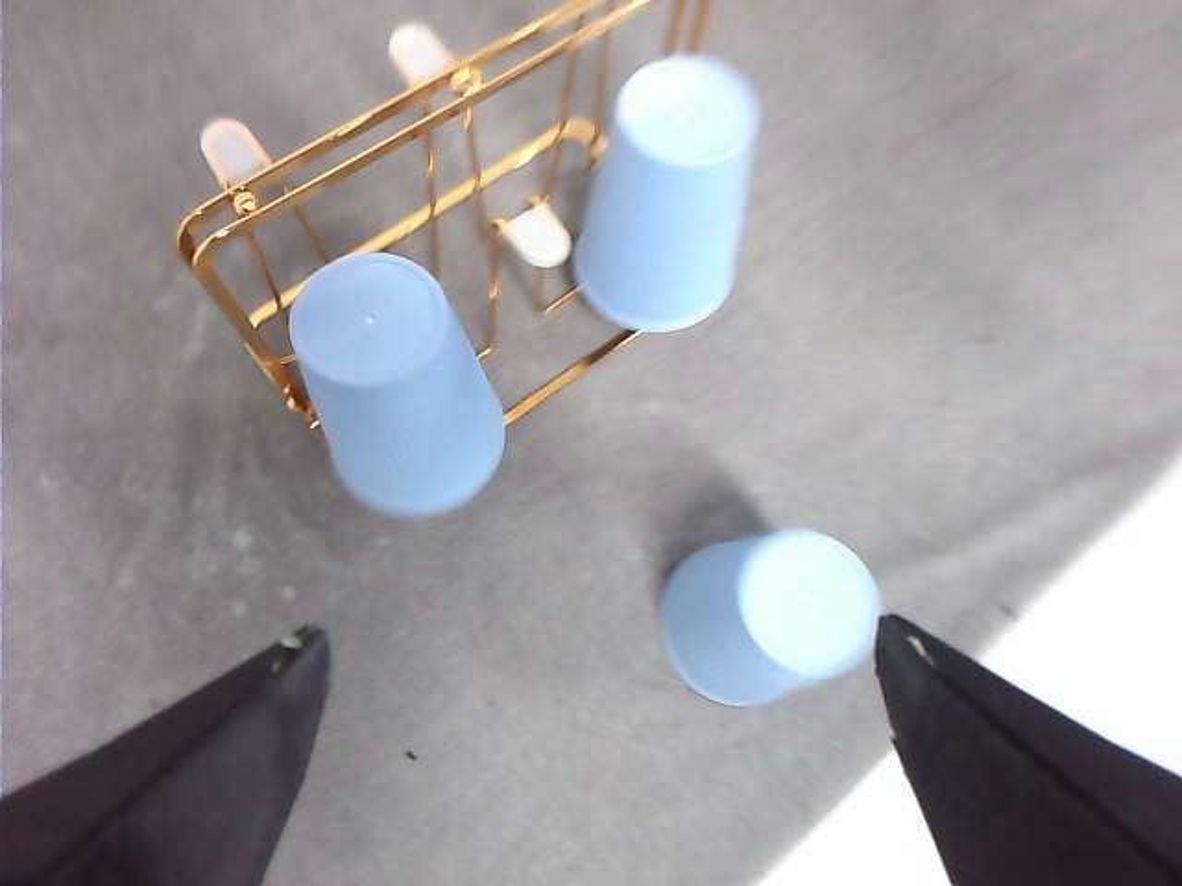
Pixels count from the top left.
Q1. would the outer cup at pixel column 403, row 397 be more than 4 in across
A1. No.

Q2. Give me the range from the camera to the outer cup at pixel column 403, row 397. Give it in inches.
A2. The estimated depth of the outer cup at pixel column 403, row 397 from the camera is 12.2 in.

